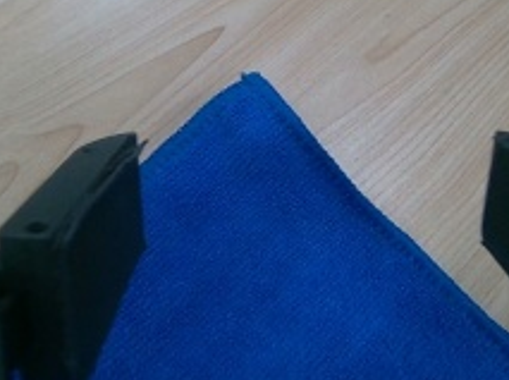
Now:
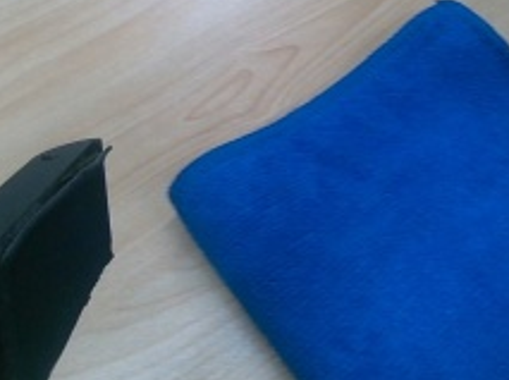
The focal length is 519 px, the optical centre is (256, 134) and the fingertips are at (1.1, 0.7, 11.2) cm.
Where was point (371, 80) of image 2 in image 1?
[158, 182]
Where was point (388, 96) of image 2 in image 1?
[178, 204]
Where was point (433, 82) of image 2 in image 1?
[234, 182]
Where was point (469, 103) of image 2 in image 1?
[275, 209]
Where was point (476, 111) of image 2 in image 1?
[282, 218]
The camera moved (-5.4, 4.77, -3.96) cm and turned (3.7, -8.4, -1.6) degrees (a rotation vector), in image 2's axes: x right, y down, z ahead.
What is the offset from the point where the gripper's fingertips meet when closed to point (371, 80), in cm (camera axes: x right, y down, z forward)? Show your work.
In image 1: (158, 182)
Lens distortion: small
Corrected for the turn = (158, 182) rotated by (-3.7, 8.4, 1.6) degrees = (233, 213)
Shift in x = 233 - 371 = -138 px
Pixels from centre = 233 - 256 = -23 px
Depth = (focal length * move right - pixels from centre * move ahead) / shift = (519 * (-5.4) - (-23) * (-3.96)) / (-138) = (-2802.6 - 91.08) / (-138) = -2893.68 / (-138) = 21.0 cm
Right of the camera = (x - centre x) * depth / focal length = (371 - 256) * 21.0 / 519 = 4.7 cm
Down from the camera = (y - centre y) * depth / focal length = (80 - 134) * 21.0 / 519 = -2.2 cm
Offset = (right, down, depth) - fingertips = (4.7, -2.2, 21.0) - (1.1, 0.7, 11.2) = (3.6, -2.9, 9.8) cm
Between the fingers? no
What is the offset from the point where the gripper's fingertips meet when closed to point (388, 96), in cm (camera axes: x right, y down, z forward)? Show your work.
In image 1: (178, 204)
Lens distortion: small
Corrected for the turn = (178, 204) rotated by (-3.7, 8.4, 1.6) degrees = (252, 236)
Shift in y = 236 - 96 = 140 px
Pixels from centre = 236 - 134 = 102 px
Depth = (focal length * move down - pixels from centre * move ahead) / shift = (519 * 4.77 - 102 * (-3.96)) / 140 = (2475.63 - (-403.92)) / 140 = 2879.55 / 140 = 20.6 cm
Right of the camera = (x - centre x) * depth / focal length = (388 - 256) * 20.6 / 519 = 5.2 cm
Down from the camera = (y - centre y) * depth / focal length = (96 - 134) * 20.6 / 519 = -1.5 cm
Offset = (right, down, depth) - fingertips = (5.2, -1.5, 20.6) - (1.1, 0.7, 11.2) = (4.1, -2.2, 9.4) cm
Between the fingers? no
